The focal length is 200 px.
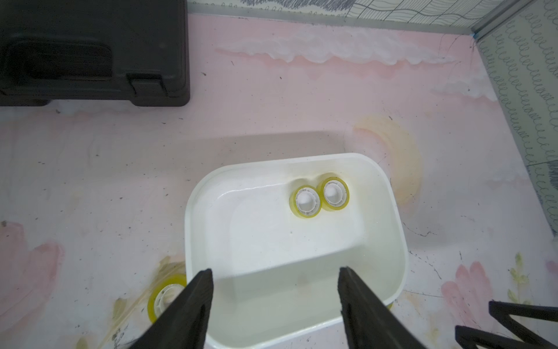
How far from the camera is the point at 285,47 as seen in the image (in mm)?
341

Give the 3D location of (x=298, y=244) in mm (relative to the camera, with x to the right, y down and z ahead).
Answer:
(32, 95, 267)

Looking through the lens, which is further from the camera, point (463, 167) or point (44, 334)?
point (463, 167)

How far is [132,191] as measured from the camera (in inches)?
9.48

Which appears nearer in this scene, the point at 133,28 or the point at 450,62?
the point at 133,28

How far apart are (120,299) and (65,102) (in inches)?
9.30

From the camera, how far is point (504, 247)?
0.349 metres

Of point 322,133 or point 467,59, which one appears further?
point 467,59

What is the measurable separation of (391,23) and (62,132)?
0.608 metres

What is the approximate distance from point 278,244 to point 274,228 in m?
0.020

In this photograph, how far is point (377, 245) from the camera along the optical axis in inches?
10.90

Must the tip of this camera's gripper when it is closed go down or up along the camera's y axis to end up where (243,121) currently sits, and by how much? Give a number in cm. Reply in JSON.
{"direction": "up", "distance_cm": 11.8}

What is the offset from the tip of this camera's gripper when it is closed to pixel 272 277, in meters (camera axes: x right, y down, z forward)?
(-0.005, 0.078, 0.156)

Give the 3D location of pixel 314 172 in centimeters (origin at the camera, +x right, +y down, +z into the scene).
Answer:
(5.6, 0.4, 28.4)

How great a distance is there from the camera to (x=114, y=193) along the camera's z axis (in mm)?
236

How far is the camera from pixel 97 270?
0.216 metres

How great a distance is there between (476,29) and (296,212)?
0.672 metres

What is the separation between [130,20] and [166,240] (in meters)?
0.242

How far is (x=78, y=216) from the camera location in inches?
8.79

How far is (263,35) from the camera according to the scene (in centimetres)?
33.6

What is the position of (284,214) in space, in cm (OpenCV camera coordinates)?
(1.1, 5.8, 27.3)

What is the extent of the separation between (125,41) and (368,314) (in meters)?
0.305

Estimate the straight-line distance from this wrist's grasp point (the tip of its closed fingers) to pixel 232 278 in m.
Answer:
0.172

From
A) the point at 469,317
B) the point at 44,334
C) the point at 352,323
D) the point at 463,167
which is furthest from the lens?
the point at 463,167

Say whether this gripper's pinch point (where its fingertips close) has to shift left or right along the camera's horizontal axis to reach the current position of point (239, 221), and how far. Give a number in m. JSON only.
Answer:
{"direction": "left", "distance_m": 0.048}

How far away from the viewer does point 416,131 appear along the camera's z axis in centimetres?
36.5

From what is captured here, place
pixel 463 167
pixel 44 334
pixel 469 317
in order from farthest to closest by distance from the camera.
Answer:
pixel 463 167, pixel 469 317, pixel 44 334
